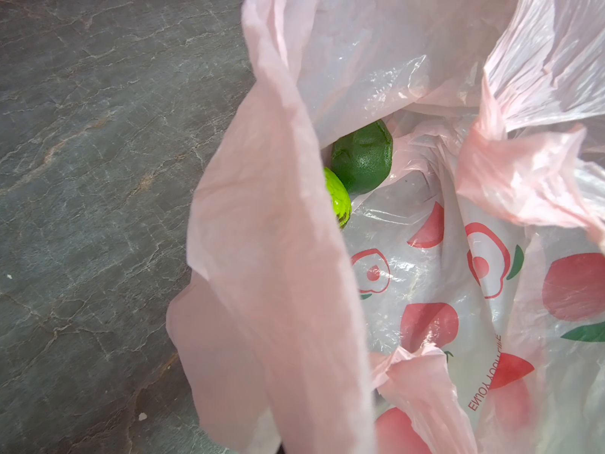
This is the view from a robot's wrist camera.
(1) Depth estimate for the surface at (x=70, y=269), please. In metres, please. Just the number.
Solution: 0.269
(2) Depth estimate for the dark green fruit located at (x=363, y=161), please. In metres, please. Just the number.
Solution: 0.249
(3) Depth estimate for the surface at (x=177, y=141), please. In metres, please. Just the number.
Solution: 0.318
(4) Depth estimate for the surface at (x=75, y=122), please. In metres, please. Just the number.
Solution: 0.324
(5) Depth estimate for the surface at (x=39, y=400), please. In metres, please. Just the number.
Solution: 0.235
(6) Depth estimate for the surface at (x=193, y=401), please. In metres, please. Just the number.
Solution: 0.232
